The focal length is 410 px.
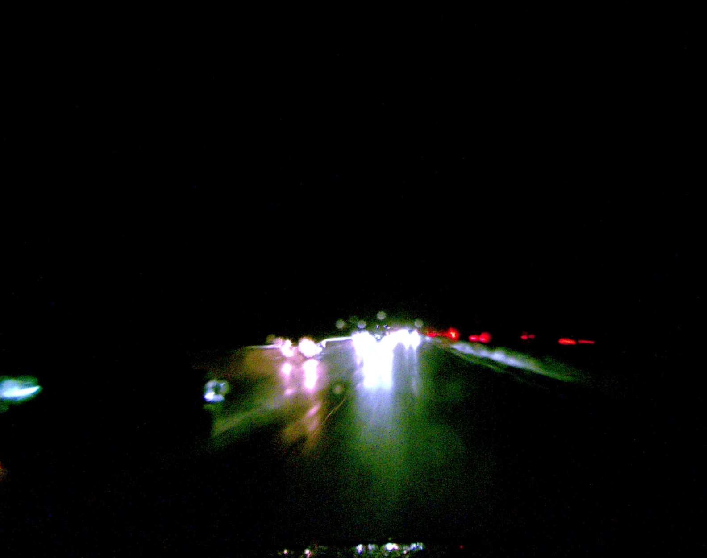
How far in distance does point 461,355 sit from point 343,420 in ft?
59.2

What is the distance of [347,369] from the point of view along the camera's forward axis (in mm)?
18220

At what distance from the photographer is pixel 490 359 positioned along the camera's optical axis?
16.3 meters

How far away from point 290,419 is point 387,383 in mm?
5443

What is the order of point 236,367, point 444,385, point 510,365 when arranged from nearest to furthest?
1. point 444,385
2. point 510,365
3. point 236,367

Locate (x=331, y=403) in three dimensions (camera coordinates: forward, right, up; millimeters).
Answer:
(9551, -531, -2976)

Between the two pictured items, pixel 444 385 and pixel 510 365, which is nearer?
pixel 444 385

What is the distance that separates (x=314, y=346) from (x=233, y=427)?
2092 cm

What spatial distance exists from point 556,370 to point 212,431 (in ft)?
24.5

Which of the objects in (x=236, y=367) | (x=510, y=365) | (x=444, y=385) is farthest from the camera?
(x=236, y=367)

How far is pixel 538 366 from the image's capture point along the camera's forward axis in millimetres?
10138

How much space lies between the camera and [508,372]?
1284cm

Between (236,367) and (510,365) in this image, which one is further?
(236,367)

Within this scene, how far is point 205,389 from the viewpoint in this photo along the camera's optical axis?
6187 mm

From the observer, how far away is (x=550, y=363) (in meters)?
9.46

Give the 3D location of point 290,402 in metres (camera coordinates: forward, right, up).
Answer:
(9.85, -1.53, -3.01)

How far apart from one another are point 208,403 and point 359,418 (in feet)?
9.36

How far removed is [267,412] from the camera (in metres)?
8.57

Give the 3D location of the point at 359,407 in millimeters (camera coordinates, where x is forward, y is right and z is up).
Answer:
(8805, 133, -2844)

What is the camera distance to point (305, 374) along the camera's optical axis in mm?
16655

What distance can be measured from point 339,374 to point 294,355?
39.3 feet

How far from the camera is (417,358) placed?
22.3 metres
